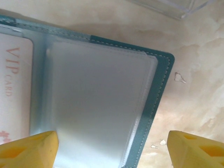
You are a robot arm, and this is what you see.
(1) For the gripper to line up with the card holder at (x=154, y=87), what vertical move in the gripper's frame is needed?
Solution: up 0.027 m
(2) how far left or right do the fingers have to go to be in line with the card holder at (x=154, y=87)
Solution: right 0.031 m
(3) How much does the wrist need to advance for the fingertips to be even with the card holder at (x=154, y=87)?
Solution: 0.022 m
